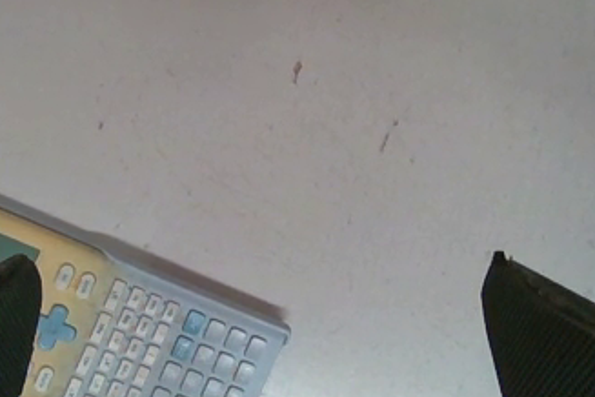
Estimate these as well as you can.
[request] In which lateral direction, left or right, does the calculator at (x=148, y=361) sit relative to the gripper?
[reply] left
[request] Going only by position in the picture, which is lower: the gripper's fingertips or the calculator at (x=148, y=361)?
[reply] the calculator at (x=148, y=361)
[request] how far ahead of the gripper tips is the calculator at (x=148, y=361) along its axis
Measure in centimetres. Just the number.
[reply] 6.7
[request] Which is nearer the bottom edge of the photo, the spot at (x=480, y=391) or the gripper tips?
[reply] the spot at (x=480, y=391)
